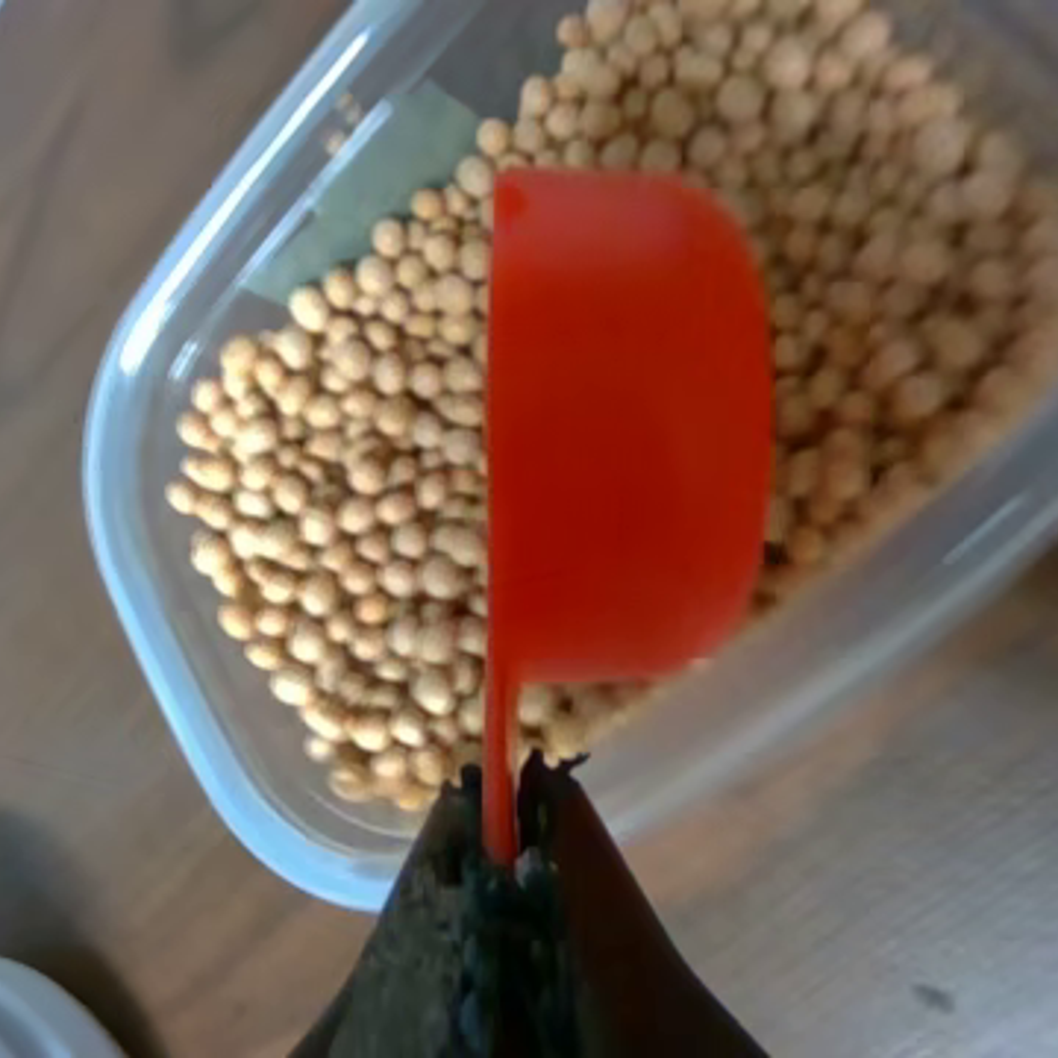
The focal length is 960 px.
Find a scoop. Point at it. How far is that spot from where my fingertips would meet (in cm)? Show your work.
Where the fingertips would meet: pixel (482, 873), depth ~ 9.5 cm
Scoop: pixel (627, 310), depth ~ 9.2 cm
Ahead = object depth - fingertip depth = 9.2 - 9.5 = -0.3 cm
Right of the fingertips ~ 1.4 cm
Down from the fingertips ~ -5.5 cm
Distance = sqrt(ahead**2 + right**2 + down**2) = sqrt((-0.3)**2 + 1.4**2 + (-5.5)**2) = 5.7 cm
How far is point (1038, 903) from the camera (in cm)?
15.8
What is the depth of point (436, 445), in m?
0.164
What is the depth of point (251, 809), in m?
0.149
